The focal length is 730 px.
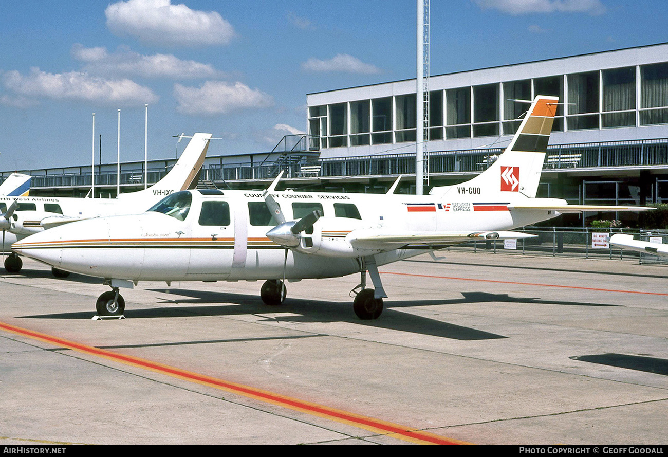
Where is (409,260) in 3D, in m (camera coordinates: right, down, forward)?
(3.68, 1.56, 35.69)

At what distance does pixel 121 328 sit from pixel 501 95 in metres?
38.0

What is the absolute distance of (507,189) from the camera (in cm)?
1980

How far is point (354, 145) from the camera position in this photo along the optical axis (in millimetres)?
56250

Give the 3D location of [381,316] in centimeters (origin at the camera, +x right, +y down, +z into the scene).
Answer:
(105, 194, 1614)

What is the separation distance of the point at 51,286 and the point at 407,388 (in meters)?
15.9

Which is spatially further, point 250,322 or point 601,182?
point 601,182

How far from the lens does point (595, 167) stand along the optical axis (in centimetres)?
3969

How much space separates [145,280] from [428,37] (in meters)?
23.5

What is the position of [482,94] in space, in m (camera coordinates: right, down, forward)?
(9.90, -8.92, 48.56)

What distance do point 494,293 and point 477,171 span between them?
961 inches

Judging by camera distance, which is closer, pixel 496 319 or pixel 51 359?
pixel 51 359

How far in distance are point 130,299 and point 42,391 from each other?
9976mm

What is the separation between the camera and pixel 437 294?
68.2ft

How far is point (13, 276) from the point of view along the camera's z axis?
25.4 meters

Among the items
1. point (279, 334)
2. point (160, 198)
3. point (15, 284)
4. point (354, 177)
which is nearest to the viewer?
point (279, 334)

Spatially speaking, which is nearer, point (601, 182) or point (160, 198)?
point (160, 198)

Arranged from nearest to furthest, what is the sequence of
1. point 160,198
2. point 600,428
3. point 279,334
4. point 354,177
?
point 600,428, point 279,334, point 160,198, point 354,177

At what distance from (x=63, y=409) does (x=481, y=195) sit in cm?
1366

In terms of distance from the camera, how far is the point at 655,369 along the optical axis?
10.4 m

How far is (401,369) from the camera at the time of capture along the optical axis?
10.3 m

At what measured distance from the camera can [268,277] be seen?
15.7m

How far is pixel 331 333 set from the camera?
13.6 metres
